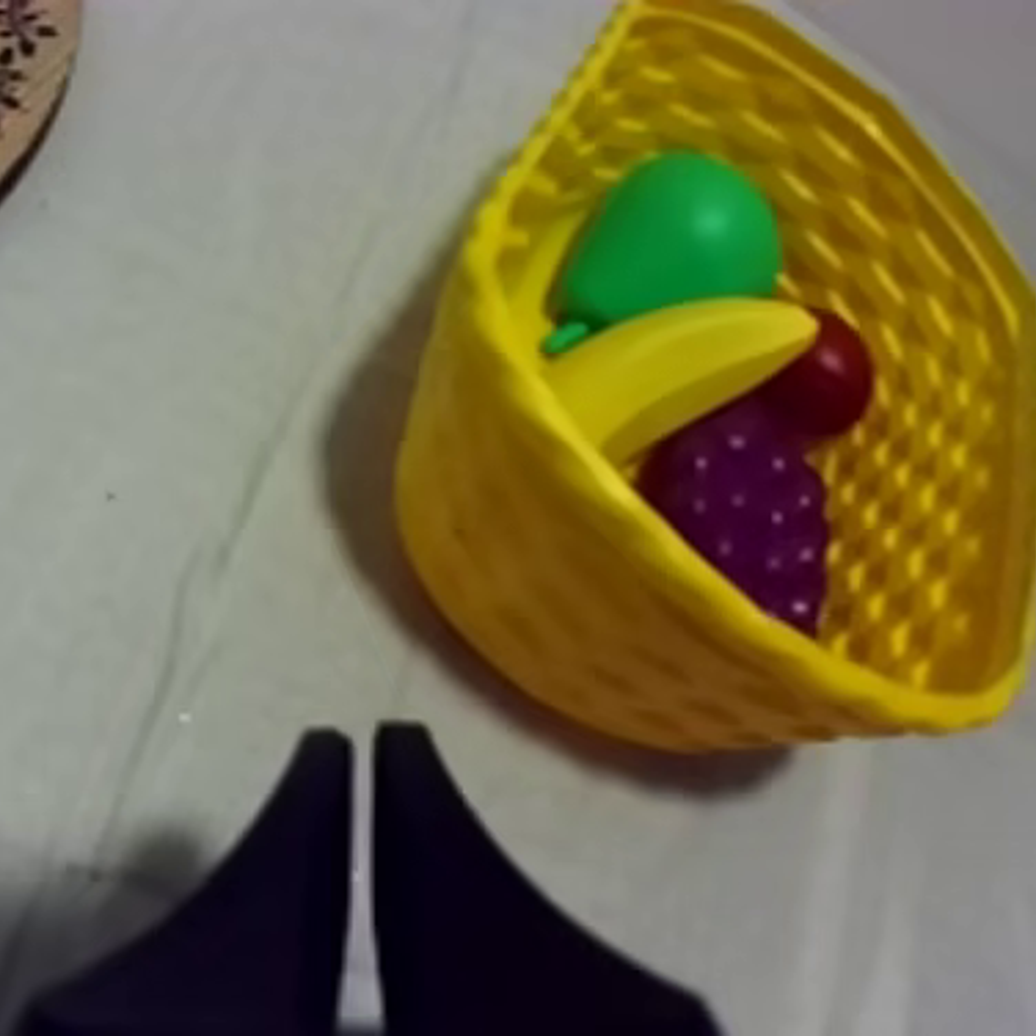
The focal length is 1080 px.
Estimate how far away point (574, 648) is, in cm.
24.8
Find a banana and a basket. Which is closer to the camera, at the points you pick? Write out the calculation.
Banana: at (681, 373), depth: about 29.0 cm
Basket: at (552, 538), depth: about 22.1 cm
Depths: 22.1 < 29.0
Answer: basket
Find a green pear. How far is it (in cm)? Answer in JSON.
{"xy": [679, 232], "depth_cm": 31.5}
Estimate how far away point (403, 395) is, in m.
0.321
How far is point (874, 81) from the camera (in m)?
0.544
